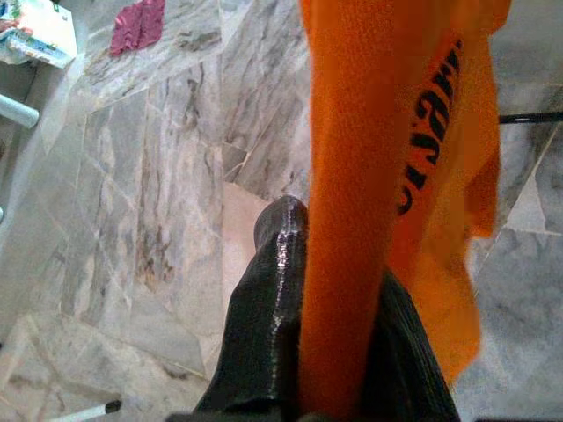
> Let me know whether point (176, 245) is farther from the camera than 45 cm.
Yes
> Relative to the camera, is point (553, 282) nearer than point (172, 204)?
Yes
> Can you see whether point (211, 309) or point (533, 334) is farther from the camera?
point (211, 309)
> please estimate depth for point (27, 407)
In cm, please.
109.2
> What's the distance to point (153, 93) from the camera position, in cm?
122.7
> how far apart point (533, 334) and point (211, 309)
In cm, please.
68.0
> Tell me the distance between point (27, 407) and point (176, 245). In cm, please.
69.6
